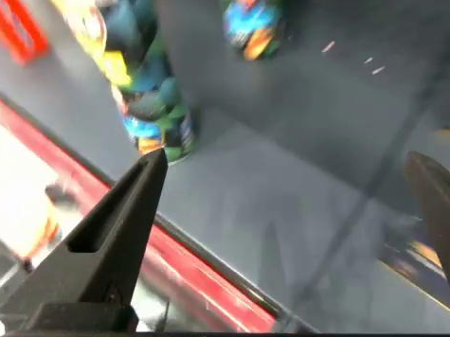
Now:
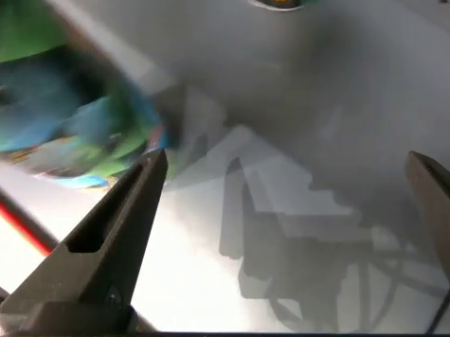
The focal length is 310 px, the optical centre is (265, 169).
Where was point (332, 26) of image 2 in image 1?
[290, 69]
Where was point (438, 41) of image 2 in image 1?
[357, 76]
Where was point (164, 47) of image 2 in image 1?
[187, 82]
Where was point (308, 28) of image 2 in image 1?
[276, 70]
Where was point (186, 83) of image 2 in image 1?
[200, 100]
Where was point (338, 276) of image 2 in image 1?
[296, 203]
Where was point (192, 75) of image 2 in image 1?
[204, 95]
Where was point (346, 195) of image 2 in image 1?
[300, 158]
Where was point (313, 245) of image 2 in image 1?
[280, 186]
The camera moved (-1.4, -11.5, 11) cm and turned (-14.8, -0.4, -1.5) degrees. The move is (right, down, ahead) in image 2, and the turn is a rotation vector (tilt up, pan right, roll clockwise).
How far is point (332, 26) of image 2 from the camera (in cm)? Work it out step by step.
In image 1: (290, 69)
Lens distortion: small
With the camera's turn undone = (290, 69) rotated by (14.8, 0.4, 1.5) degrees = (300, -29)
Shift in y = -29 − 26 = -55 px
Pixels from centre = -29 − 169 = -198 px
Depth = (focal length × move down − pixels from centre × move ahead) ÷ shift = (310 × (-11.5) − (-198) × 11) ÷ (-55) = (-3565 − (-2178)) ÷ (-55) = -1387 ÷ (-55) = 25.2 cm
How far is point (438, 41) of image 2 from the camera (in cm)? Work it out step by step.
In image 1: (357, 76)
Lens distortion: small
With the camera's turn undone = (357, 76) rotated by (14.8, 0.4, 1.5) degrees = (375, -18)
Shift in x = 375 − 438 = -63 px
Pixels from centre = 375 − 265 = 110 px
Depth = (focal length × move right − pixels from centre × move ahead) ÷ shift = (310 × (-1.4) − 110 × 11) ÷ (-63) = (-434 − 1210) ÷ (-63) = -1644 ÷ (-63) = 26.1 cm
